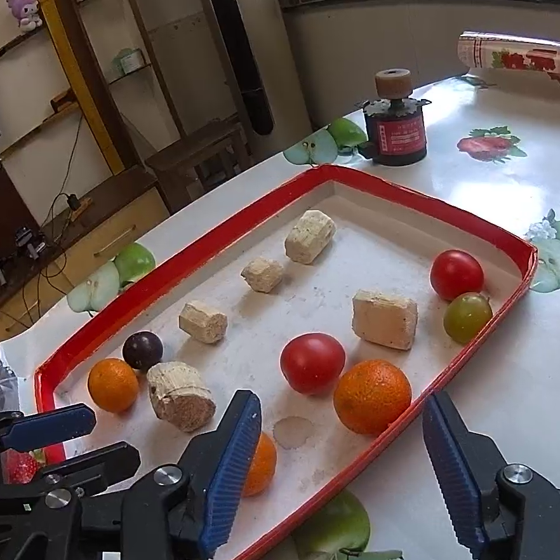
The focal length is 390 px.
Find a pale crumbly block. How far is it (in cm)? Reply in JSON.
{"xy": [383, 318], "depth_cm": 20.5}
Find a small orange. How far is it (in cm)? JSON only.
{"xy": [112, 384], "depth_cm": 20.6}
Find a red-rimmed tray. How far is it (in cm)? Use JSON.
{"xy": [390, 230], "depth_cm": 29.2}
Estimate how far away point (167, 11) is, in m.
1.500
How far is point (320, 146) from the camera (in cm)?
39.4
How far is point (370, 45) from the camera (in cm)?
151.1
